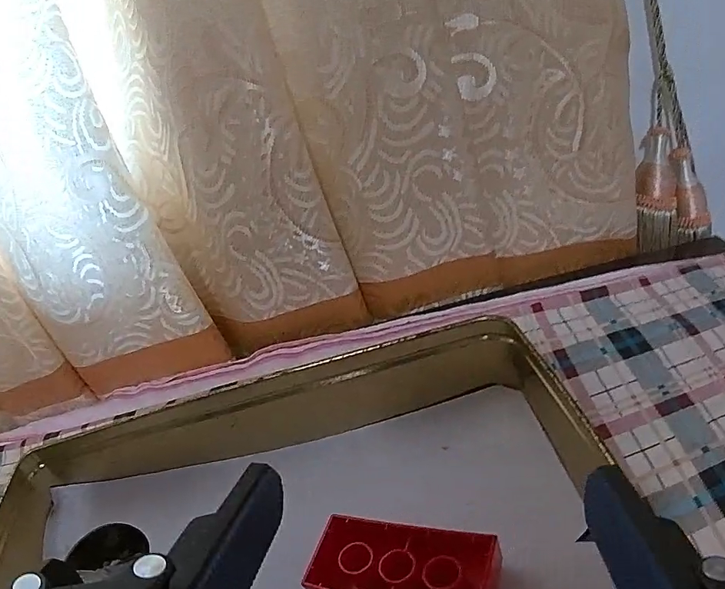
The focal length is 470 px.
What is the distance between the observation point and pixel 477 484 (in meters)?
0.18

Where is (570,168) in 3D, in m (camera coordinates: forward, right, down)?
(0.279, 0.132, -0.085)

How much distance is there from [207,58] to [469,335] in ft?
0.68

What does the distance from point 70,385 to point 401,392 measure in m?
0.30

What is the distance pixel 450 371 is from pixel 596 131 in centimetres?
18.4

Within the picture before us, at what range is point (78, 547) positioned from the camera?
0.466 feet

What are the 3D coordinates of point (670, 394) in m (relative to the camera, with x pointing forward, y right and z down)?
(0.196, 0.153, 0.047)

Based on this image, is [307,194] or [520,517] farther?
[307,194]

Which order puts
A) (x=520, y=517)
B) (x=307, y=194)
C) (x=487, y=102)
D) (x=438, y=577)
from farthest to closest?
(x=307, y=194) > (x=487, y=102) > (x=520, y=517) > (x=438, y=577)

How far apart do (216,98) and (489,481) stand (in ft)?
0.80

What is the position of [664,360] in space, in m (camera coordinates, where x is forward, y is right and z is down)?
(0.217, 0.163, 0.033)

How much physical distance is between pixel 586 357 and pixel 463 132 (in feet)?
0.48

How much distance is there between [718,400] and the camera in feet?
0.59

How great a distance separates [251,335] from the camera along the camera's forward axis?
0.33m

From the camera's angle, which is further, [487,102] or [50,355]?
[50,355]

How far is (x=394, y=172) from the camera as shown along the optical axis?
0.897ft

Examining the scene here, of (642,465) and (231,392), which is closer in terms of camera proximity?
(642,465)

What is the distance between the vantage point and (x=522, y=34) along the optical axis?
231mm

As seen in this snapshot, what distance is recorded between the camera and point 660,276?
0.28 metres

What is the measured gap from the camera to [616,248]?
314 mm

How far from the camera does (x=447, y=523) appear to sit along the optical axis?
170mm

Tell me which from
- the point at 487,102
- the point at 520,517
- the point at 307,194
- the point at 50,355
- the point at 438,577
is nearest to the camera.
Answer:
the point at 438,577

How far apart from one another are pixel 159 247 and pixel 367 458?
0.19 meters
